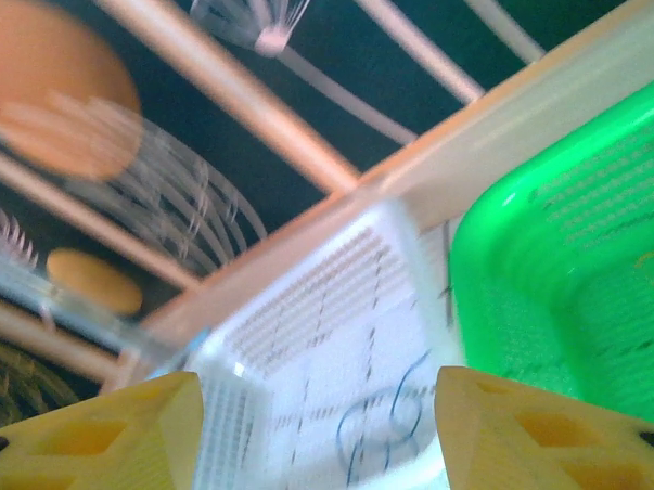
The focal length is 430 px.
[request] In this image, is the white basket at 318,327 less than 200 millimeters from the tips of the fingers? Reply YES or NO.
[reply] NO.
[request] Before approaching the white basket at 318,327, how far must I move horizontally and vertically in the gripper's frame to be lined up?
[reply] Right by 11 millimeters and down by 263 millimeters.
